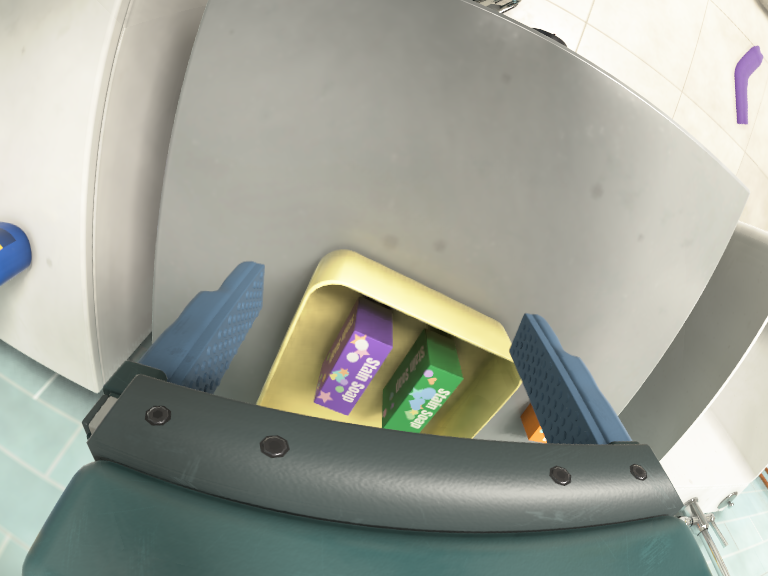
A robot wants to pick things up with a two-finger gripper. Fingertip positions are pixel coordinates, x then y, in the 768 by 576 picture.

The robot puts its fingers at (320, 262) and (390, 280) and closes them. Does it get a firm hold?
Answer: No

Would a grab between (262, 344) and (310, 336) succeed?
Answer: Yes

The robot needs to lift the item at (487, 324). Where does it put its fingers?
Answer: [[363, 239], [370, 308]]

